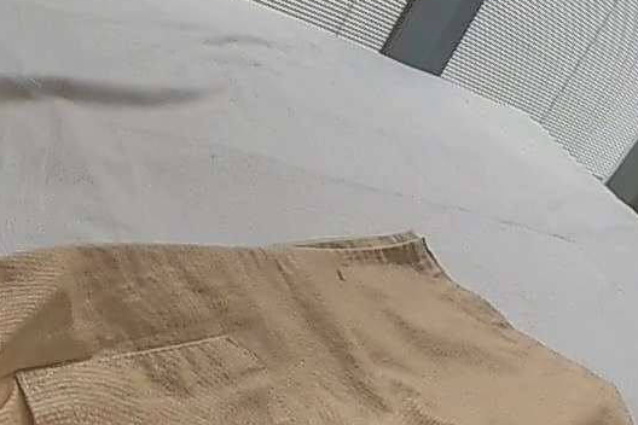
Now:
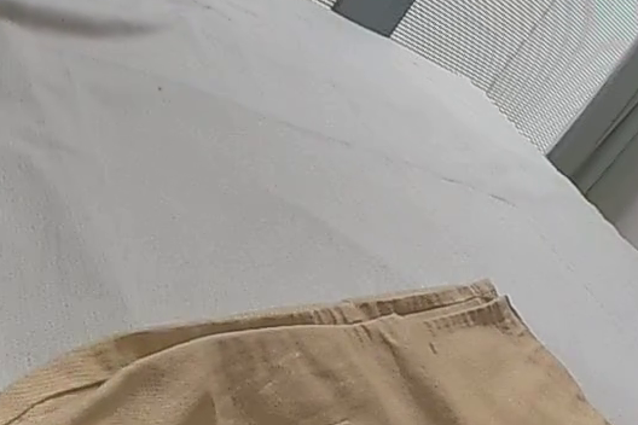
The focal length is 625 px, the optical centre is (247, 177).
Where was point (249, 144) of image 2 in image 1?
[302, 203]
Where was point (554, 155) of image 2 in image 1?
[613, 180]
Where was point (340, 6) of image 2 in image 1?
[388, 47]
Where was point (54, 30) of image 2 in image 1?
[107, 102]
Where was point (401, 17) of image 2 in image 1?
[452, 52]
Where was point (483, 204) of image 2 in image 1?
[542, 241]
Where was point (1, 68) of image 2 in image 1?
[58, 146]
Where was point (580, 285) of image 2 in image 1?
out of view
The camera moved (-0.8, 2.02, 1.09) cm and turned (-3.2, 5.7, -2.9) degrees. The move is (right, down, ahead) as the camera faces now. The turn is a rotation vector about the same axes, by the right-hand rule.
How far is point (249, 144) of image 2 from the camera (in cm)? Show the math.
Same point in image 1: (302, 203)
Lens distortion: small
Corrected for the turn = (302, 203) rotated by (3.2, -5.7, 2.9) degrees = (239, 169)
Parallax in y = 169 - 144 = 25 px
Pixels from centre = 169 - 177 = -8 px
Depth = (focal length × move down - pixels from centre × move ahead) / parallax = (625 × 2.02 - (-8) × 1.09) / 25 = (1262.5 - (-8.72)) / 25 = 1271.22 / 25 = 50.8 cm
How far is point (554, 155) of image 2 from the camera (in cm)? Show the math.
Same point in image 1: (613, 180)
Lens distortion: too large to triangulate
Depth ≈ 198.2 cm
